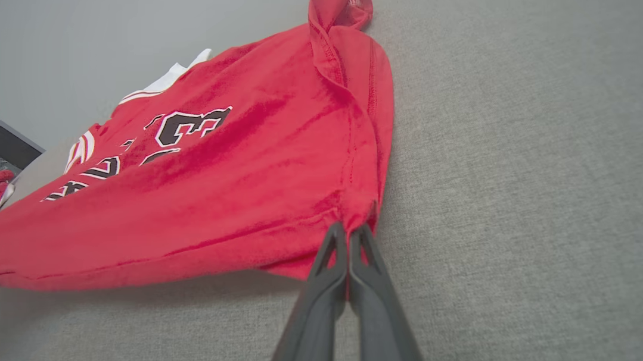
From where the camera is, is point (202,26) the more distant one compared to point (230,170)? Answer: yes
How far is point (73,260) from me, looking through this camera? Answer: roughly 8.1 in
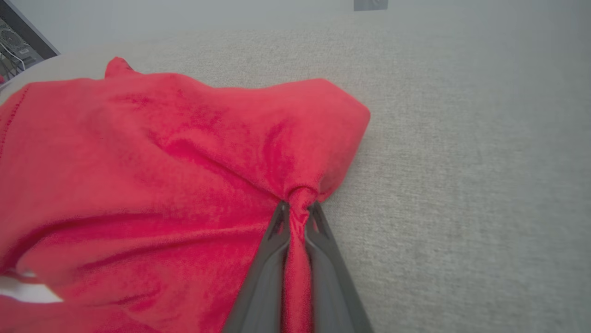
From where the camera is, is point (550,194) the more distant one compared to point (442,124)? Answer: no
How far is point (543,135) from me, looking through this camera? Answer: roughly 4.3 in
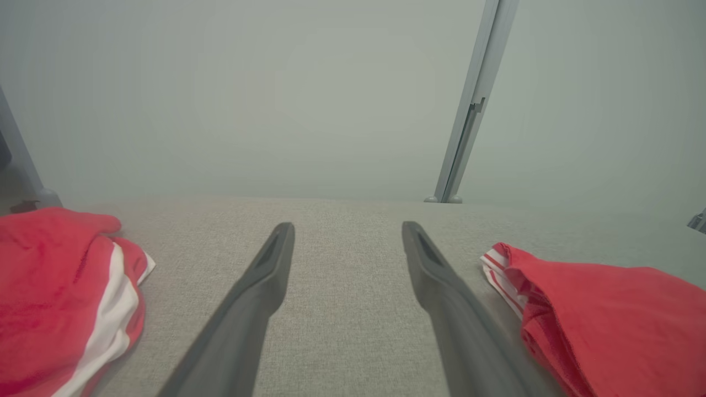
From where the camera is, is point (531,349) the more distant one compared to point (476,375)? Answer: yes
How far is point (167,318) from me, looking through this camera? Answer: roughly 7.9 in
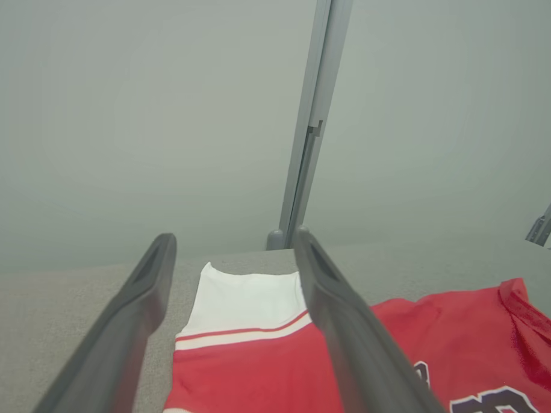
From where the camera is, is point (86,38) the more distant one compared to point (196,141)? Answer: no
How far is point (548,58) from me, looking through this camera? Answer: roughly 32.0 in
